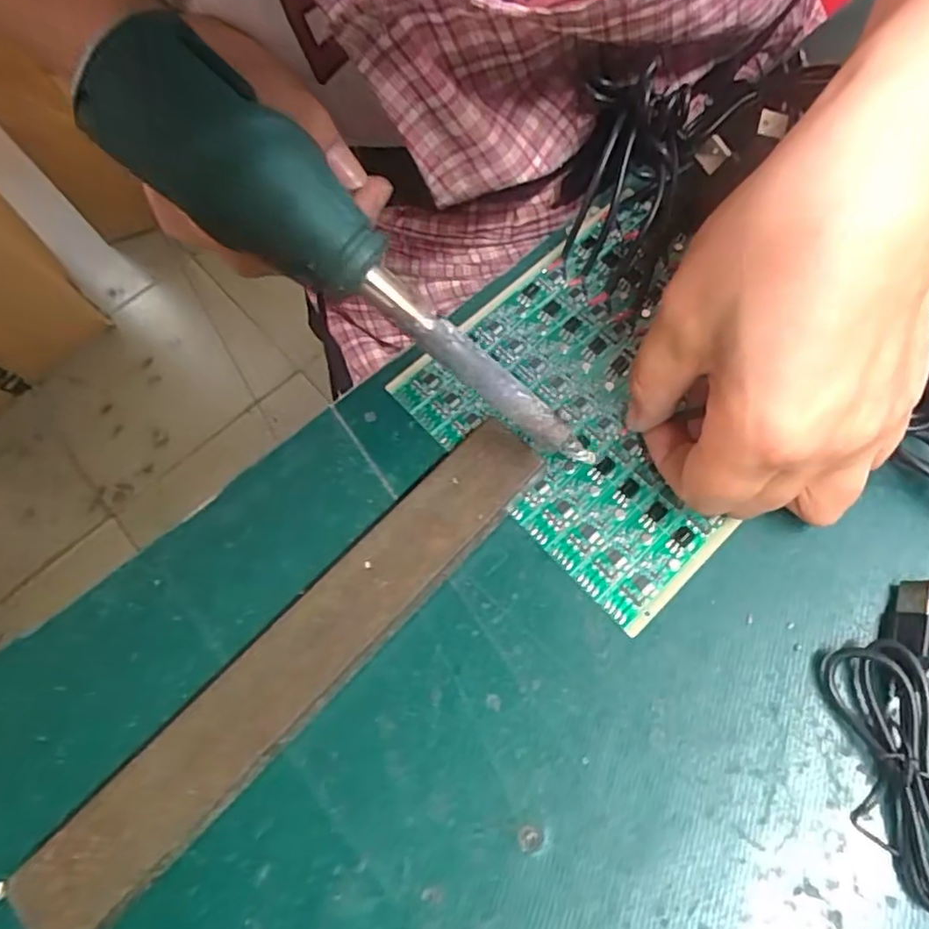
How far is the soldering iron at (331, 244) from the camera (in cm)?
19.2
